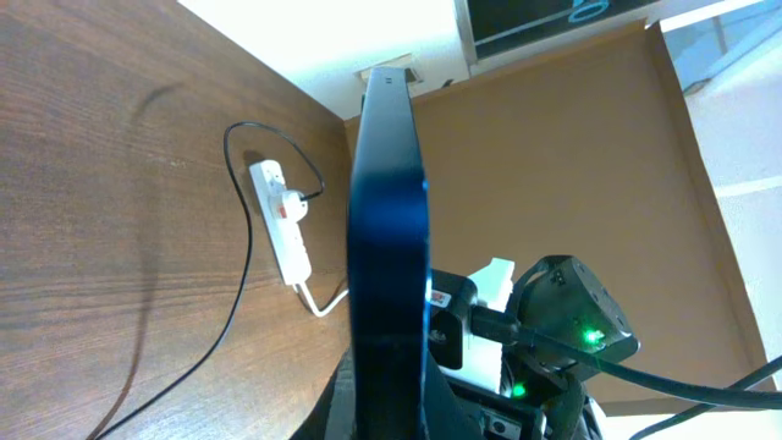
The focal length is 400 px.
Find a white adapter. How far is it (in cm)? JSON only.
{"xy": [284, 207], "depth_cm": 61.3}
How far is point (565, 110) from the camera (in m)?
0.913
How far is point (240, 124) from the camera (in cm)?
63.0
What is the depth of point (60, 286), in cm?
33.1
